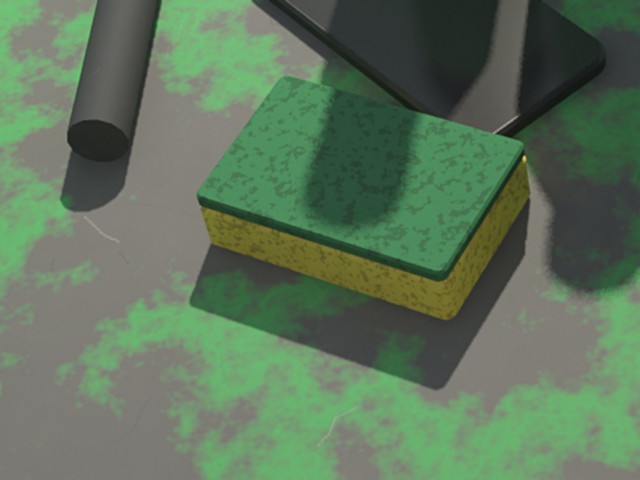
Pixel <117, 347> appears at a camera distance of 33.5 inches.
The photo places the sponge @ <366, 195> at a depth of 33.1 inches.
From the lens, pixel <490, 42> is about 35.9 inches away.
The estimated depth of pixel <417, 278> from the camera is 32.3 inches.
